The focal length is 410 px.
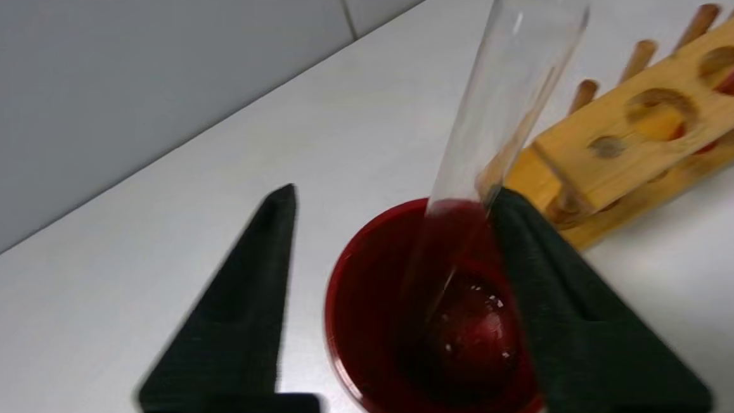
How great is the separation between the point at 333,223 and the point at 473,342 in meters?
0.11

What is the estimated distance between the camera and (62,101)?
244mm

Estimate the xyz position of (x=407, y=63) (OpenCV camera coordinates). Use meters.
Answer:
(0.028, -0.102, 0.291)

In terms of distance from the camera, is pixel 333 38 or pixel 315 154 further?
pixel 333 38

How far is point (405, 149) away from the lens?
0.866 ft

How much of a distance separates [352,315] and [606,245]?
0.14 m

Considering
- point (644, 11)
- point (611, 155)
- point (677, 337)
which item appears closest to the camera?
point (611, 155)

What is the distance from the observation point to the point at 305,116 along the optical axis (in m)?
0.29

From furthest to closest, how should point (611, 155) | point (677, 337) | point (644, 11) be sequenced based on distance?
point (644, 11) → point (677, 337) → point (611, 155)

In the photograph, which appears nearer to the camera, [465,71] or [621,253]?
[621,253]

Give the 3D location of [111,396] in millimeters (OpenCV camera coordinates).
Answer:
(-156, 116, 244)

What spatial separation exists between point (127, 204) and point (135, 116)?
0.07 meters

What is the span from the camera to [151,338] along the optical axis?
253mm

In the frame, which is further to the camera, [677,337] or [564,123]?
[677,337]

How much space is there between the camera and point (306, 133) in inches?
11.32

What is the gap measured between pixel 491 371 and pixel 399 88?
187mm

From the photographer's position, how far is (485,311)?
21.3 centimetres

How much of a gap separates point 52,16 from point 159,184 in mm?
125

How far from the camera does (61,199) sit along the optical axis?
11.74 inches

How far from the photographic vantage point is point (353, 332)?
0.516 feet

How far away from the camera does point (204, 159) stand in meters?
0.30

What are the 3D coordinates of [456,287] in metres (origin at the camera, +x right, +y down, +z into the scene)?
(0.048, 0.044, 0.221)

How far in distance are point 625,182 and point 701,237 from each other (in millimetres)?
105
